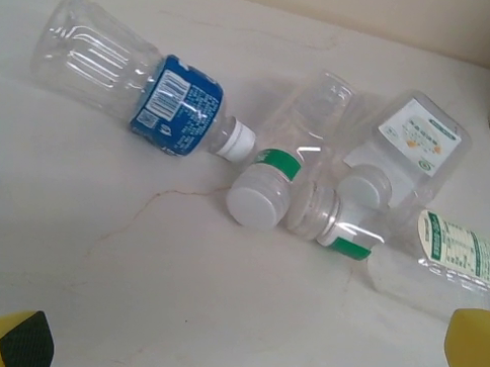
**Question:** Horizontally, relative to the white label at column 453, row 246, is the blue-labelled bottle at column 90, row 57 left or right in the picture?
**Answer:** left

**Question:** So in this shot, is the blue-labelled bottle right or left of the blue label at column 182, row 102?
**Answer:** left

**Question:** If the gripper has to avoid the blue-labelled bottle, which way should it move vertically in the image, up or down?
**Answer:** down

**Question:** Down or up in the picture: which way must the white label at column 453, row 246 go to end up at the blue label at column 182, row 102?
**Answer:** up

